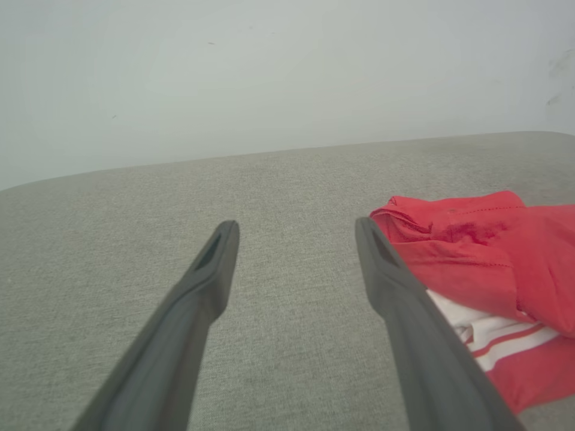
When pixel <444, 166> and pixel <339, 334> are compared by camera distance, the farther is pixel <444, 166>.
Seen from the camera, of pixel <344, 239> and the garment seen at <527, 269> the further one is pixel <344, 239>.
Seen from the camera, of pixel <293, 128> and pixel <529, 317> the further one is pixel <293, 128>.
Relative to the camera, pixel <75, 295> is deeper than pixel <217, 345> by 4 cm.
